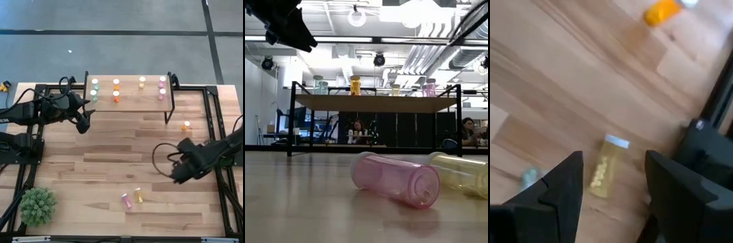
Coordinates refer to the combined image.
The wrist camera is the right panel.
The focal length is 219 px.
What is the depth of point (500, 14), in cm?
20.8
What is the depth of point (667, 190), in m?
0.080
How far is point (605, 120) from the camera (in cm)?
25.2
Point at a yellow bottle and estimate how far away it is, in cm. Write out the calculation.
Location: (605, 166)
Edges: (596, 195), (618, 137)
Apparent size = √((618 − 596)² + (195 − 137)²) = 62 px
True size ≈ 7.3 cm
Distance = focal length × true size / apparent size = 219 × 7.3 / 62 = 25.8 cm
